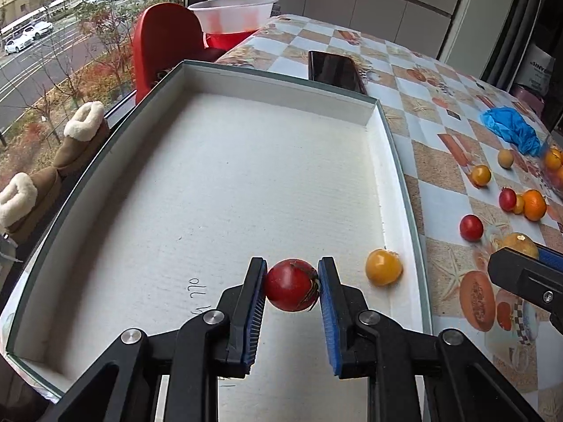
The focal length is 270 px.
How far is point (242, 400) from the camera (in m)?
0.106
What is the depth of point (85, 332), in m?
0.106
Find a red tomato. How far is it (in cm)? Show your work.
Position in the image: (291, 285)
Edges: (291, 258), (291, 312)
Apparent size = 312 - 258 = 54 px
True size: about 2.3 cm
Depth = focal length * true size / apparent size = 270 * 2.3 / 54 = 11.5 cm
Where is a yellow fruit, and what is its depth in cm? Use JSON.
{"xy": [384, 267], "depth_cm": 15.3}
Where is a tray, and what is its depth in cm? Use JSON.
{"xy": [379, 123], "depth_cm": 24.3}
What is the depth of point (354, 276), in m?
0.165
